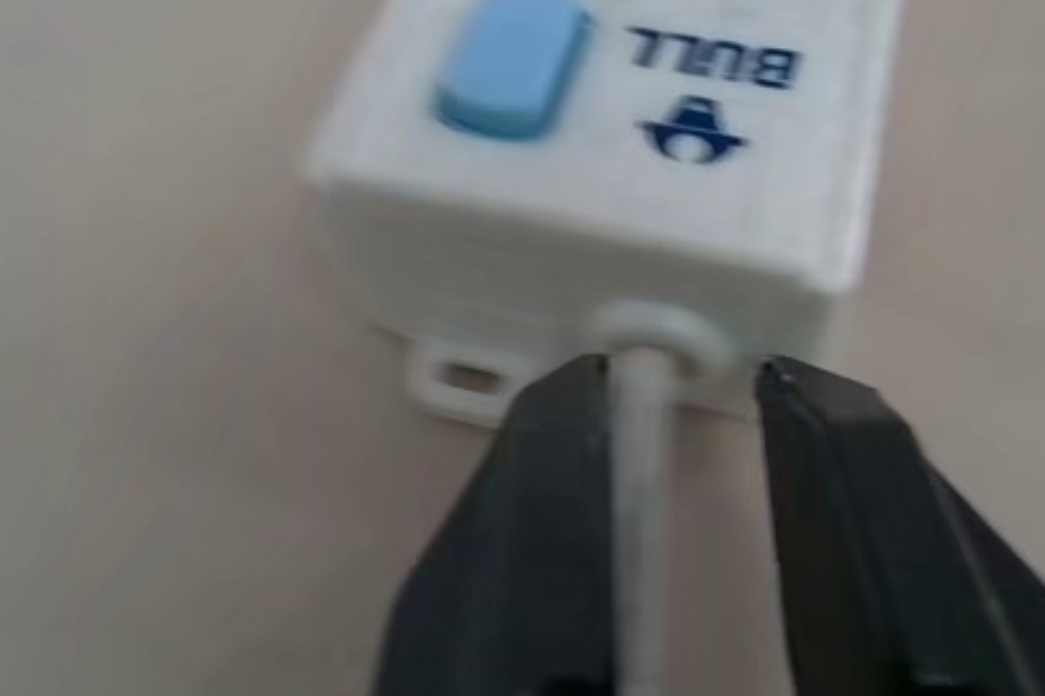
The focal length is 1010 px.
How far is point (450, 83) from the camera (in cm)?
10.2
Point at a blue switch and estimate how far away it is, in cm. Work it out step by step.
Pixel: (519, 44)
Edge pixels: (459, 40), (569, 82)
Span in pixels = √((569 − 459)² + (82 − 40)²) = 118 px
True span ≈ 1.2 cm
Depth = focal length × true span / span in pixels = 1010 × 1.2 / 118 = 10.3 cm
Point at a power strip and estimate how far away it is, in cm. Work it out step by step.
Pixel: (599, 137)
Edge pixels: (382, 10), (885, 87)
Span in pixels = √((885 − 382)² + (87 − 10)²) = 509 px
True span ≈ 5.6 cm
Depth = focal length × true span / span in pixels = 1010 × 5.6 / 509 = 11.1 cm
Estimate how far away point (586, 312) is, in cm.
10.6
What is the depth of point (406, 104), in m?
0.105
